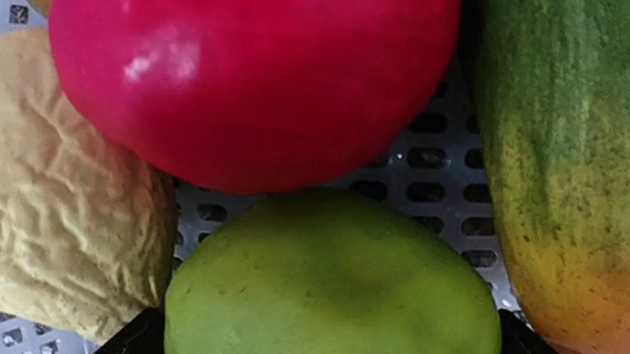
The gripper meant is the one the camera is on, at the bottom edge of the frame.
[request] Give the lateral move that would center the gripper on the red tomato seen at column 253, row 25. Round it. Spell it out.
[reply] one centimetre left
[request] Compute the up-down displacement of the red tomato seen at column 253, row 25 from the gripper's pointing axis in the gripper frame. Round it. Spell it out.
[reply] seven centimetres up
